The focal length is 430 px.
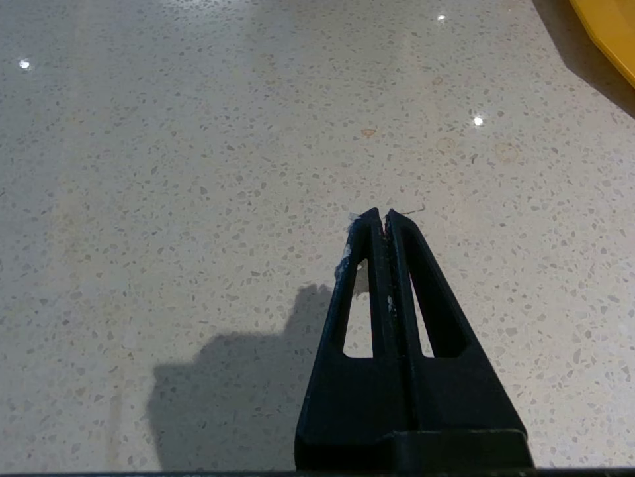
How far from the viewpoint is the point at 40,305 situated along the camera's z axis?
0.23 metres

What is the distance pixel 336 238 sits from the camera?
237mm

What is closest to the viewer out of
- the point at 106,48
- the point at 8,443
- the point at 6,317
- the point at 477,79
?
the point at 8,443

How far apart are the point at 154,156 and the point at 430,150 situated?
0.17m

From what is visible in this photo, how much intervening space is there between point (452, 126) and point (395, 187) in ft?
0.19

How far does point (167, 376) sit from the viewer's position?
210 mm

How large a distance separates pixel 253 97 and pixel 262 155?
4.5 centimetres

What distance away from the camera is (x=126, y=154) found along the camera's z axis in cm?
26.6

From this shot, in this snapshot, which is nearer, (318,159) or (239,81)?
(318,159)

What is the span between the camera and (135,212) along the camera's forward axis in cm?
24.9

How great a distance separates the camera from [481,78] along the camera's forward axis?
0.28 m

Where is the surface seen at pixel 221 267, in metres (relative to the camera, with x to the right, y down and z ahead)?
(-0.051, 0.015, 0.233)

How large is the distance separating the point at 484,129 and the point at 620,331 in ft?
0.45

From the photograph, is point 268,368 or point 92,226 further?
point 92,226

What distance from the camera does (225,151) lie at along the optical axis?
264 millimetres

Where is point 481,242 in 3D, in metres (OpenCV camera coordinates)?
(0.090, 0.002, 0.232)

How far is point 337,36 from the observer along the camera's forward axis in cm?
30.1

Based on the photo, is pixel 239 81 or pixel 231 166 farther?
pixel 239 81

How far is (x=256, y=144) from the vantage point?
265mm

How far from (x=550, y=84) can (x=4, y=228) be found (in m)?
0.34

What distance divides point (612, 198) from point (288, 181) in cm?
18.8

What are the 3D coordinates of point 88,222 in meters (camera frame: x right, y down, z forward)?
(-0.127, -0.009, 0.248)

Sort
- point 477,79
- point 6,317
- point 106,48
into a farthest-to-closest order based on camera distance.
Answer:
point 106,48 → point 477,79 → point 6,317
